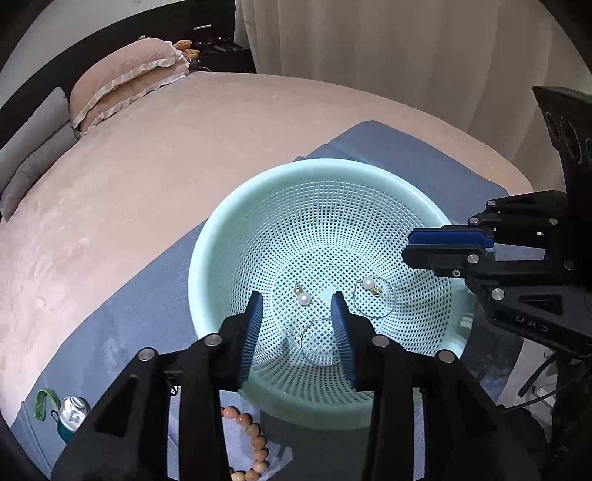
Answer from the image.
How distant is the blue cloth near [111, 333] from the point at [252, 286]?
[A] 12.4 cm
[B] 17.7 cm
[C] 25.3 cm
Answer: B
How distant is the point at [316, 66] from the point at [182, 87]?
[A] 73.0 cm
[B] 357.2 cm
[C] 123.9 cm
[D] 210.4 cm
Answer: A
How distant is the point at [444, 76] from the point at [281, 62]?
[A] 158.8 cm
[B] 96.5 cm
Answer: B
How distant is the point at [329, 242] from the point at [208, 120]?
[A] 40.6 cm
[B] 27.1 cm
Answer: A
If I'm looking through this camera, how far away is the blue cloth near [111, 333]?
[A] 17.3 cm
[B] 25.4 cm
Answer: A
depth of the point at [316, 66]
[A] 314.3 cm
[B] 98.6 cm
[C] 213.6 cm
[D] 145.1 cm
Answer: B
